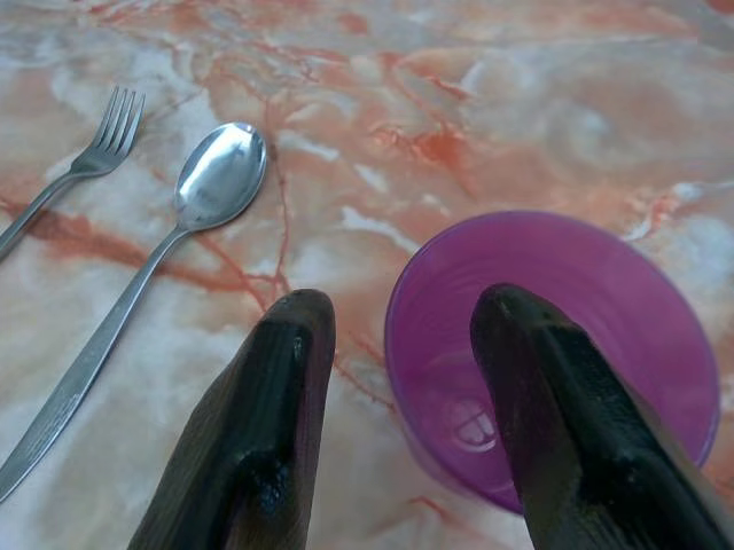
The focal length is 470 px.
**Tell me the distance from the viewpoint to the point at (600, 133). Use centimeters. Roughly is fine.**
Around 26 centimeters.

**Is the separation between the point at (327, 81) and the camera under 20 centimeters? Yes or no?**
No.

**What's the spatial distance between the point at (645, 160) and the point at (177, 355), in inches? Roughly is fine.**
Around 10 inches.

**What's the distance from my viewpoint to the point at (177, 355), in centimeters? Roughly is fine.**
Around 19 centimeters.

